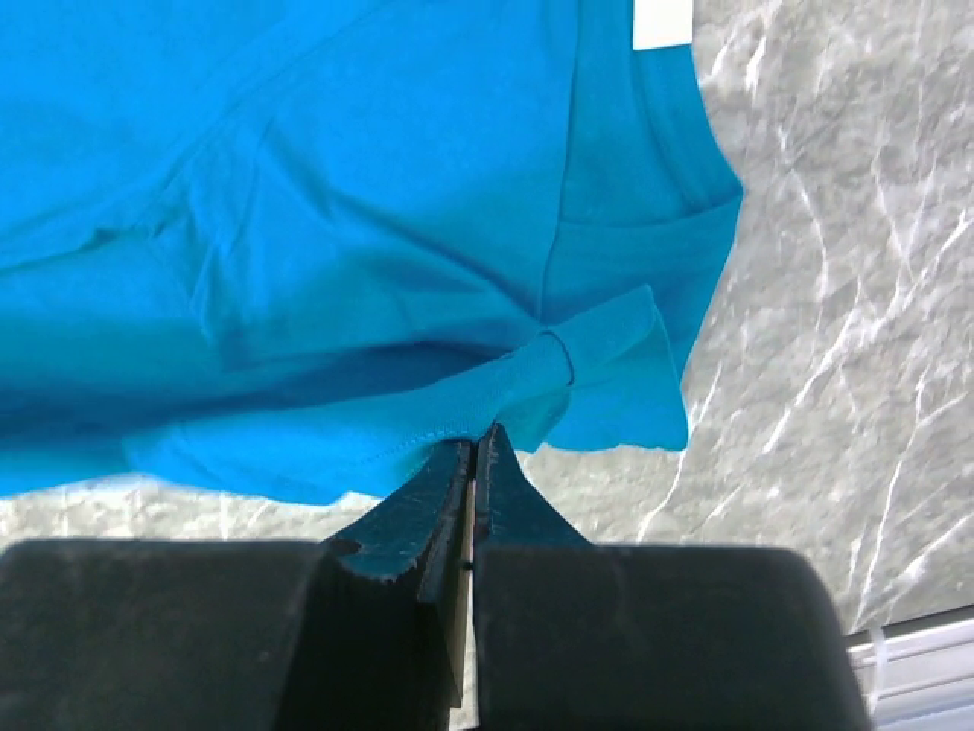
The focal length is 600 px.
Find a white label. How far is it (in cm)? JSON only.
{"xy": [661, 22], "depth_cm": 24.2}
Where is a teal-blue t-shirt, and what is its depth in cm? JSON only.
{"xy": [320, 239], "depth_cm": 26.0}
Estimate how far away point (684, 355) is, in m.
0.290
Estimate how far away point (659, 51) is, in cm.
24.6
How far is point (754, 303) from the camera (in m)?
0.286
